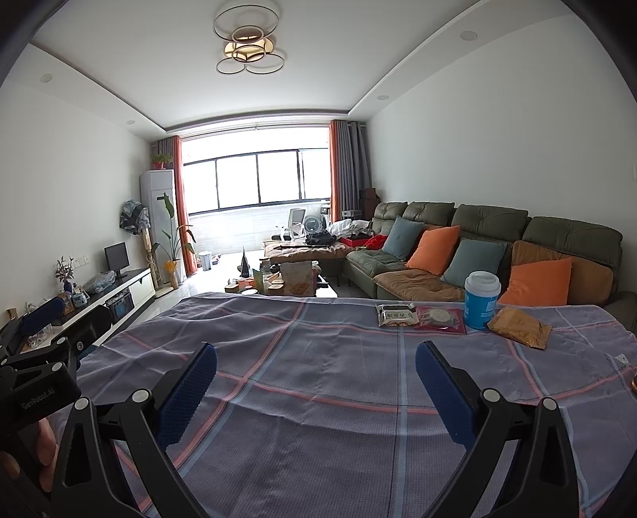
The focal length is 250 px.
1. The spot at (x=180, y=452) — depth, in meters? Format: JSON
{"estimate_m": 0.14}
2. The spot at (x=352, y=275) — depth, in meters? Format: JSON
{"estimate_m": 2.24}
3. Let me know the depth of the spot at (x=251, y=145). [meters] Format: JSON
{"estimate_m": 4.19}
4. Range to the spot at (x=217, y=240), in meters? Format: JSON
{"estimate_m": 4.63}
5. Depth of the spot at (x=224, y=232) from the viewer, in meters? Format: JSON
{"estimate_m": 4.66}
